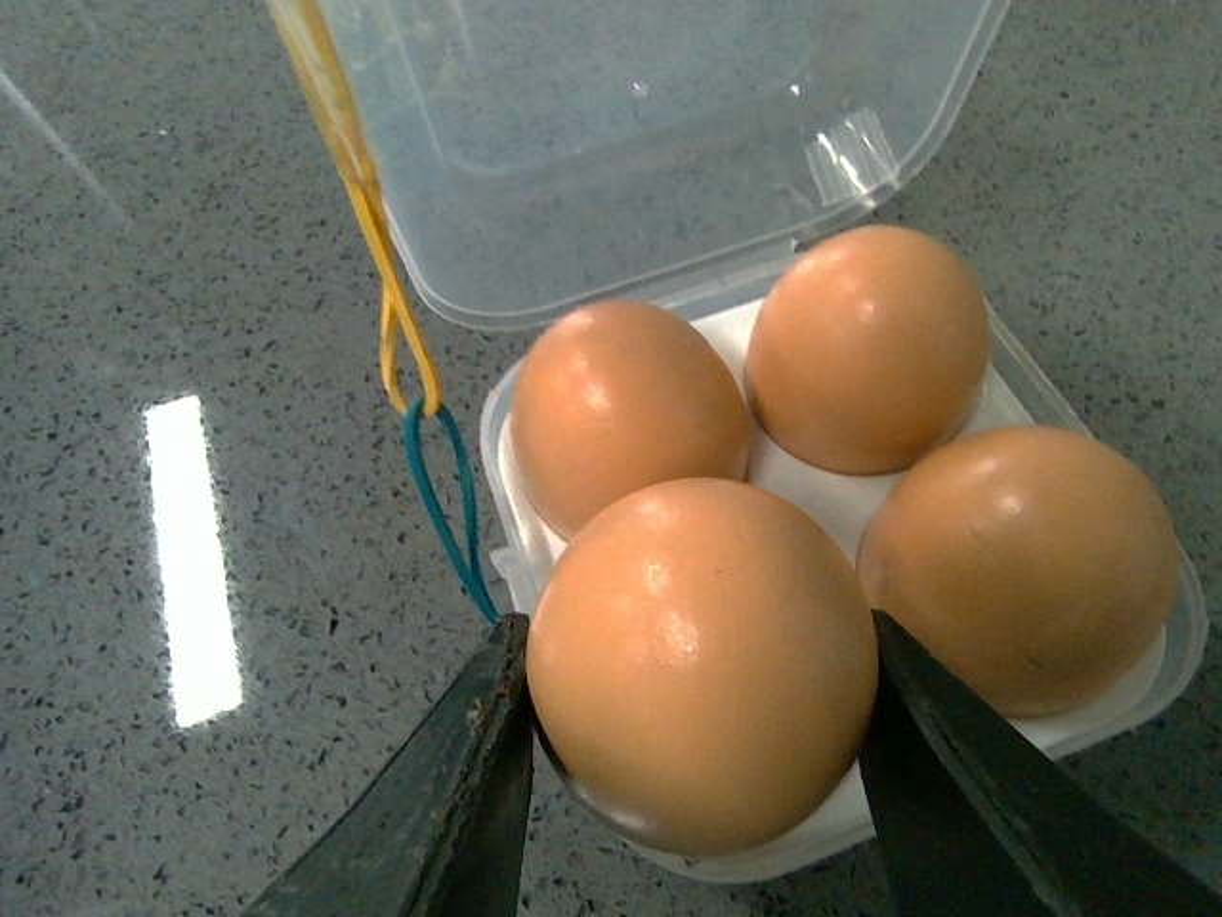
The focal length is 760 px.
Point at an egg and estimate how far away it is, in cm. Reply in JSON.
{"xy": [701, 660], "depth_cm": 7.5}
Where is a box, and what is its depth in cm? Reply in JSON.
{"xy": [1158, 686], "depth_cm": 10.9}
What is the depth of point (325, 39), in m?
0.08
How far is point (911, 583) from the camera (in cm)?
11.1
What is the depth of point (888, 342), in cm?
12.1
